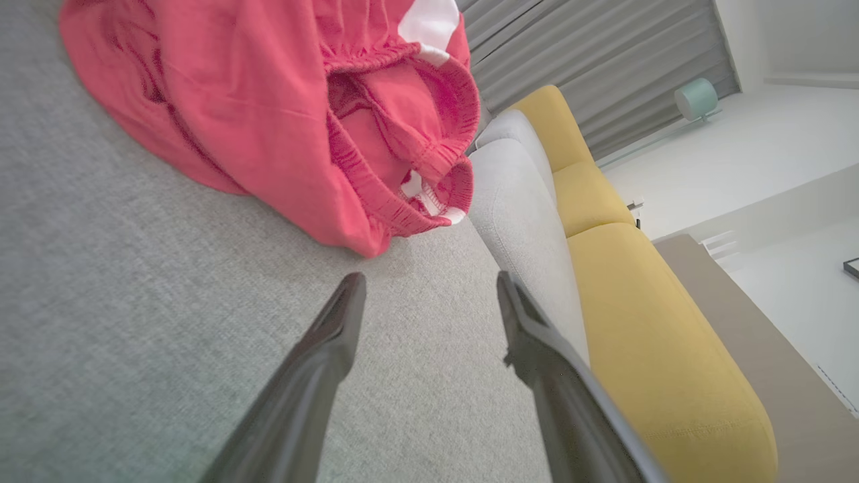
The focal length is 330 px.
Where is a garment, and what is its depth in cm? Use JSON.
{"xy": [281, 114], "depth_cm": 12.4}
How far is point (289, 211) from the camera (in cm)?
14.6
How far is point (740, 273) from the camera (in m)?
1.629
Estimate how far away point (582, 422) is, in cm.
6.2
